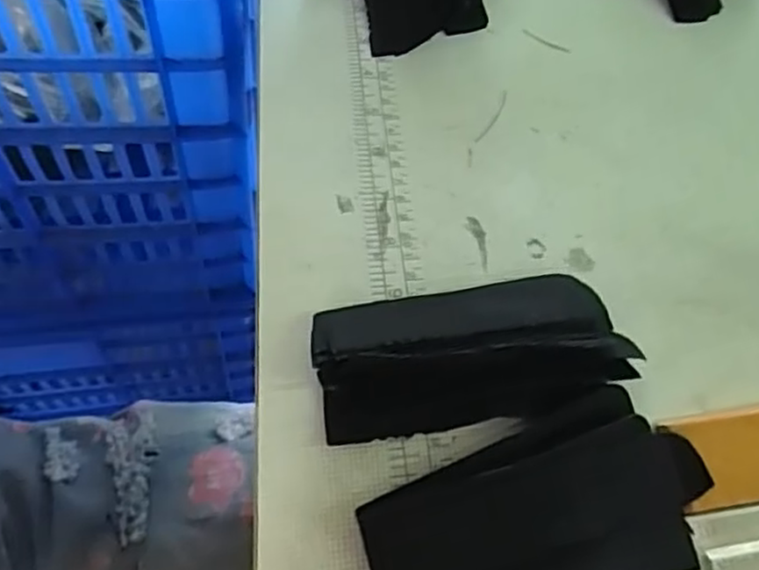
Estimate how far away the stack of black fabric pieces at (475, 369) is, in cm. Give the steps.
Edges: (322, 398), (641, 350)
Real span ≈ 12.5 cm
Span in the image = √((641 − 322)² + (398 − 350)²) = 323 px
Focal length ≈ 700 px
Depth = focal length × real span ÷ span in the image = 700 × 12.5 ÷ 323 = 27.1 cm
